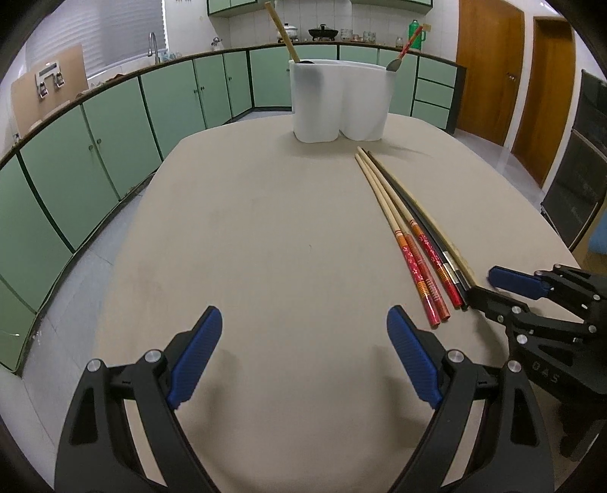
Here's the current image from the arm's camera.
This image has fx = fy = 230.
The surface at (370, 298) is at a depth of fifteen centimetres.
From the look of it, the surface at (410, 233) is nineteen centimetres from the camera.
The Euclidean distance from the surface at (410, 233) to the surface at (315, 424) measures seventeen centimetres.
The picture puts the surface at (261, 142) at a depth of thirty-two centimetres.
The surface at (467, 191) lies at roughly twenty-four centimetres from the camera.
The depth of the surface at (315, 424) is ten centimetres.
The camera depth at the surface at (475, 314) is thirteen centimetres.
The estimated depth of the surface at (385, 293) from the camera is fifteen centimetres.
